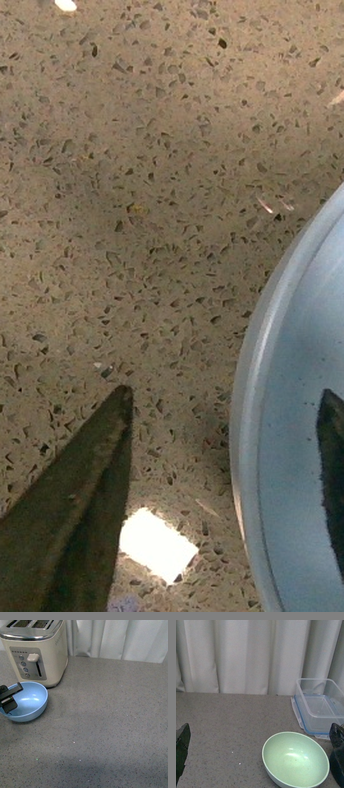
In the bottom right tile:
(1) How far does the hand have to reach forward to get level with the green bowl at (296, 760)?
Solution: 7.4 in
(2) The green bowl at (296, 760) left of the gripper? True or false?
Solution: False
